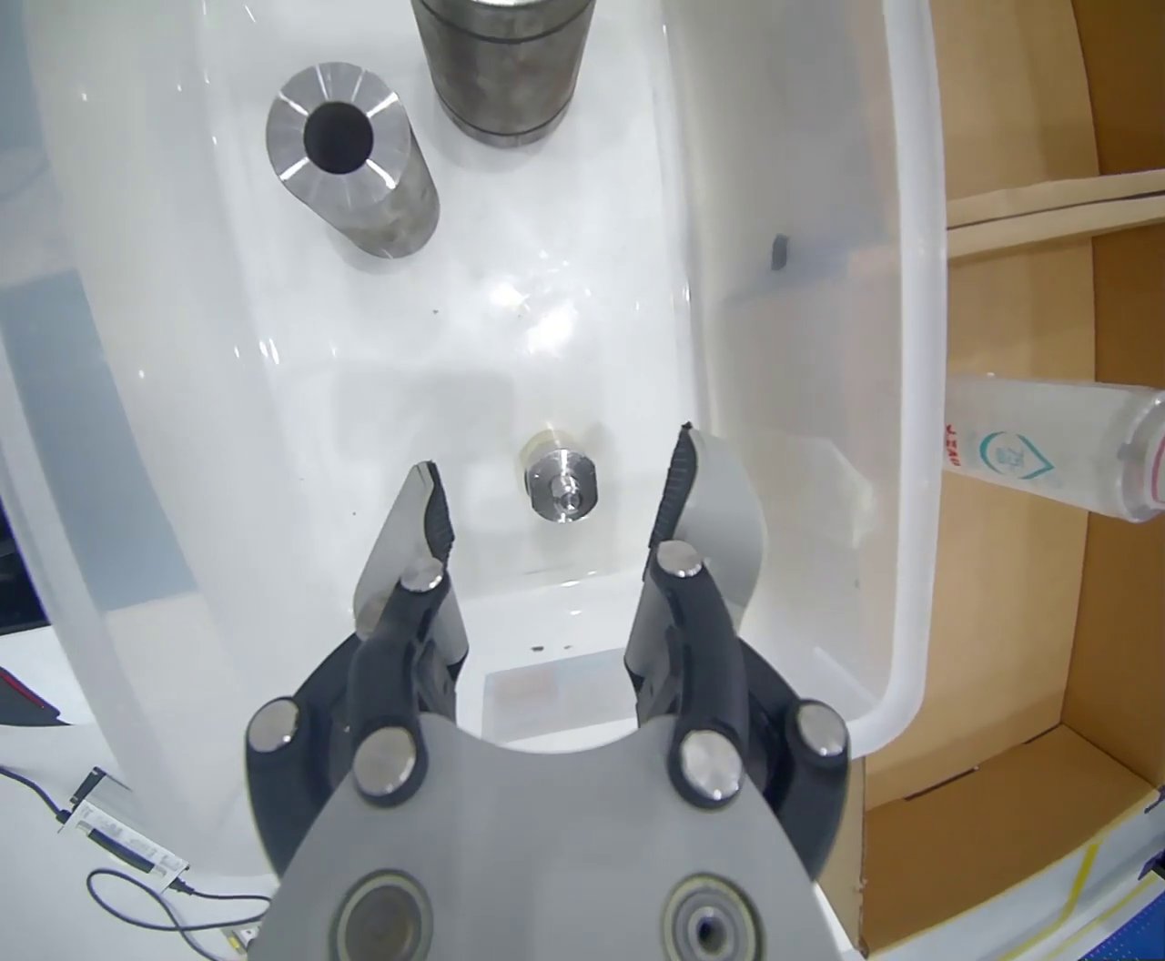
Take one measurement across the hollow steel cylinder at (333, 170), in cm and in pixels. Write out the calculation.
Real size ≈ 3.6 cm
Endpoints: (288, 189), (414, 138)
Size in the image = sqrt((414 - 288)^2 + (189 - 138)^2) = 136 px
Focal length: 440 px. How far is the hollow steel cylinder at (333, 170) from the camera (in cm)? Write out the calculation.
Depth = focal length * real size / size in the image = 440 * 3.6 / 136 = 11.6 cm
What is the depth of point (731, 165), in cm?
14.3
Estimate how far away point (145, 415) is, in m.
0.17
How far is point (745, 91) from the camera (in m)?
0.13
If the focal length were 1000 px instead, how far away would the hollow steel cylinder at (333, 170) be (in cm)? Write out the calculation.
Depth = focal length * real size / size in the image = 1000 * 3.6 / 136 = 26.5 cm
